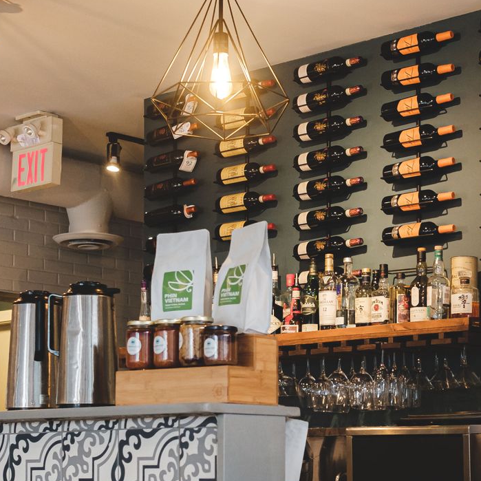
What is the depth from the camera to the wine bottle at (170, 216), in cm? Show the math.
Edge pixels: (143, 219), (197, 210)
Real span across the line of sight ~ 30.0 cm
Span in the image = sqrt((197 - 143)**2 + (219 - 210)**2) = 55 px
Focal length ~ 1180 px
Depth = focal length * real span / span in the image = 1180 * 30.0 / 55 = 643.6 cm
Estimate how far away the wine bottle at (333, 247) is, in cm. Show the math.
Edge pixels: (292, 250), (364, 242)
Real span across the line of sight ~ 34.8 cm
Span in the image = sqrt((364 - 292)**2 + (250 - 242)**2) = 72 px
Depth = focal length * real span / span in the image = 1180 * 34.8 / 72 = 570.3 cm
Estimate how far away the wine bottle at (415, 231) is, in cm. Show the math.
Edge pixels: (381, 238), (456, 228)
Real span across the line of sight ~ 34.7 cm
Span in the image = sqrt((456 - 381)**2 + (238 - 228)**2) = 76 px
Depth = focal length * real span / span in the image = 1180 * 34.7 / 76 = 538.8 cm
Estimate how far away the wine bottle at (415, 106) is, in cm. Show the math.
Edge pixels: (380, 108), (459, 99)
Real span across the line of sight ~ 36.5 cm
Span in the image = sqrt((459 - 380)**2 + (108 - 99)**2) = 80 px
Depth = focal length * real span / span in the image = 1180 * 36.5 / 80 = 538.4 cm
